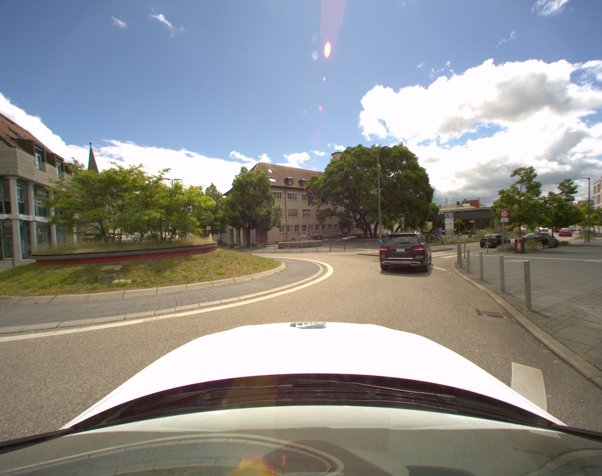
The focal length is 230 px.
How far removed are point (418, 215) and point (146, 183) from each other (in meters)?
36.0

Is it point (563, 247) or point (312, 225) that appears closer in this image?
point (563, 247)

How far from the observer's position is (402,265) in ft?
30.9

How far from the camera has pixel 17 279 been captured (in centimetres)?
682

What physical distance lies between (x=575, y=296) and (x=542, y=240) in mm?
21765

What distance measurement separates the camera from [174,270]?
7971 mm

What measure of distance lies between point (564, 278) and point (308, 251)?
62.6 ft

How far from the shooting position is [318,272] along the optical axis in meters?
9.90

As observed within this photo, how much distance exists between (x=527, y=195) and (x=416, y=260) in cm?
3681

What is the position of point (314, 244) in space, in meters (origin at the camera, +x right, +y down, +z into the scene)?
(1.22, 1.03, 28.77)

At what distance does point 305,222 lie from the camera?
5041 centimetres

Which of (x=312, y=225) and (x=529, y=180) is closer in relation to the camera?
(x=529, y=180)

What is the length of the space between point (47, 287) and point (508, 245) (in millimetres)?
26034

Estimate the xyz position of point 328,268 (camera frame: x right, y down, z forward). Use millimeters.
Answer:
(1139, 1575, 11269)

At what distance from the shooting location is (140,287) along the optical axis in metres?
6.74

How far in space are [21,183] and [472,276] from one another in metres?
34.0

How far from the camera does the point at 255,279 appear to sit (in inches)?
329

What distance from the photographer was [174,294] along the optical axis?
651 centimetres

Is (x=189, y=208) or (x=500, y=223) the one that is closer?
(x=189, y=208)

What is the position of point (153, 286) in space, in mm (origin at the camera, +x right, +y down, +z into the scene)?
(-4601, 1483, 6844)

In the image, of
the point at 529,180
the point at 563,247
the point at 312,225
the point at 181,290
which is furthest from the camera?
the point at 312,225

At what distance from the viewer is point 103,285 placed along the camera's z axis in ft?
22.0

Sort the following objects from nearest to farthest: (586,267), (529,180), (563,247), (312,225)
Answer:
(586,267)
(563,247)
(529,180)
(312,225)
